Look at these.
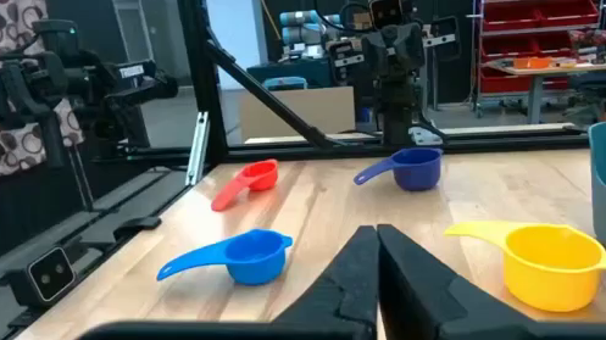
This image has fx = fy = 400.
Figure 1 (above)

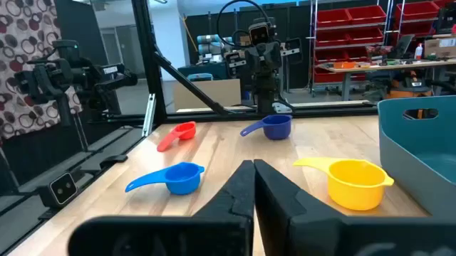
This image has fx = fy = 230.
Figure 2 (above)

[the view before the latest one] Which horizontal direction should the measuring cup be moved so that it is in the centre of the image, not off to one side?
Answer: left
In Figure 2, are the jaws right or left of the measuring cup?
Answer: left
